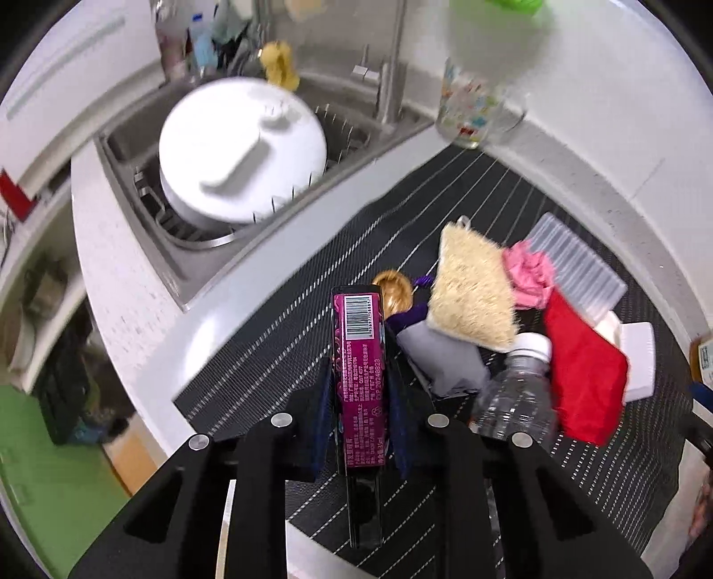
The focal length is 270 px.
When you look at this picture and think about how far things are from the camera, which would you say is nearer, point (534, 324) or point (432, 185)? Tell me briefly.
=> For point (534, 324) versus point (432, 185), closer to the camera is point (534, 324).
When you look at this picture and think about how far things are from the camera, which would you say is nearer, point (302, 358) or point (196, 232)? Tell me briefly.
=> For point (302, 358) versus point (196, 232), closer to the camera is point (302, 358).
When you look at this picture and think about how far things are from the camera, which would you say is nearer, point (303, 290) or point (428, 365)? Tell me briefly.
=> For point (303, 290) versus point (428, 365), closer to the camera is point (428, 365).
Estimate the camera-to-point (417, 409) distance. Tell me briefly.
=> The estimated depth of point (417, 409) from the camera is 8.5 cm.
